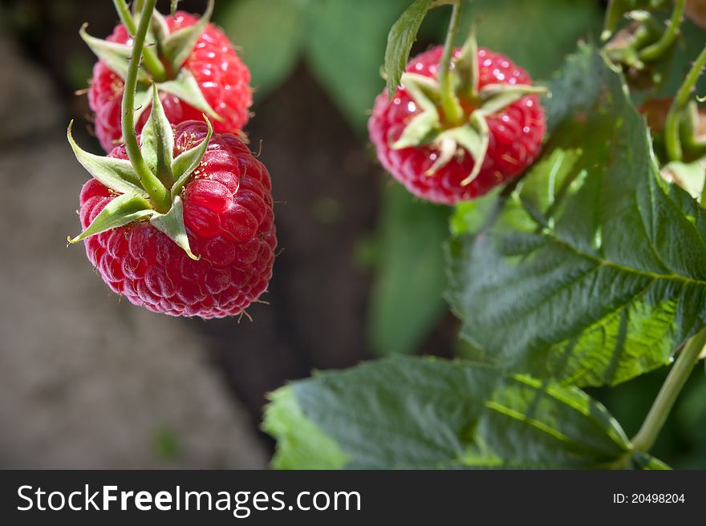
Taking depth into account, what's the distance between the ripe raspberry fruit @ <208, 230> and the large green leaf @ <445, 421>? Tell me briefly.

It's about 6.3 cm.

What's the grasp width for the ripe raspberry fruit @ <208, 230>? Tell me briefly.

I'd put it at 1.9 cm.

With the gripper opened to 4 cm, will the raspberry calyx @ <147, 184> fit between the fingers?

Yes.

Distance of the raspberry calyx @ <147, 184> relative to the green sepal @ <158, 141>? Tell me briefly.

It's about 0.5 cm.

What does the green sepal @ <158, 141> measure lengthwise? Tell me briefly.

I make the green sepal @ <158, 141> about 1.0 cm.

